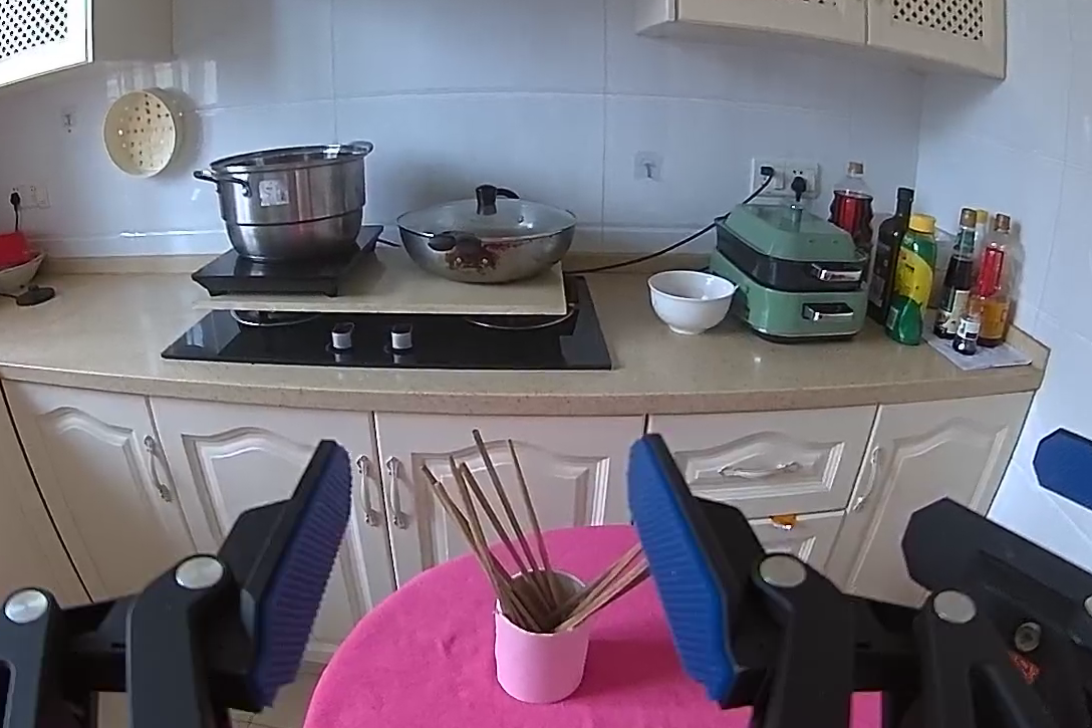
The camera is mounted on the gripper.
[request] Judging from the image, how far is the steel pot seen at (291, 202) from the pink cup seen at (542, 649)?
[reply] approx. 80.0 cm
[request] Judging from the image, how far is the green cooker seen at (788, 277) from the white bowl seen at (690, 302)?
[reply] approx. 17.4 cm
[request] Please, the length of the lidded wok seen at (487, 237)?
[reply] approx. 29.8 cm
